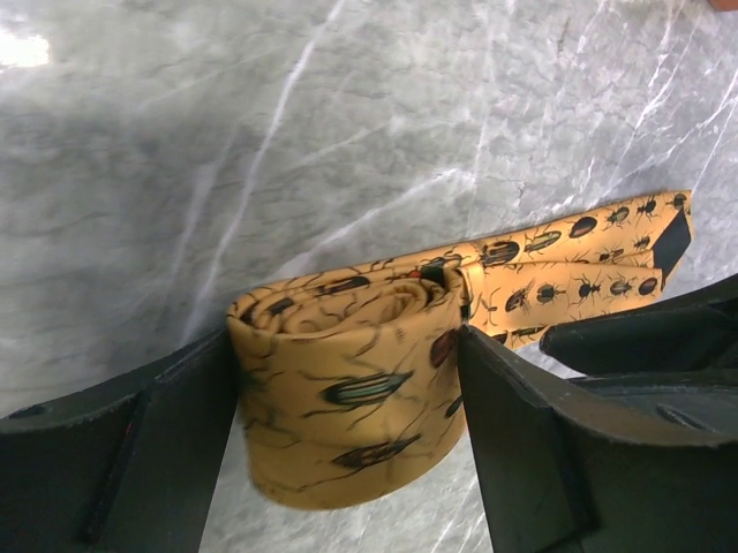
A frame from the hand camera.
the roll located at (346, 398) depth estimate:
12.2 centimeters
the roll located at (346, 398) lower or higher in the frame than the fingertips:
lower
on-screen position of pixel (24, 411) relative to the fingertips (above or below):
below
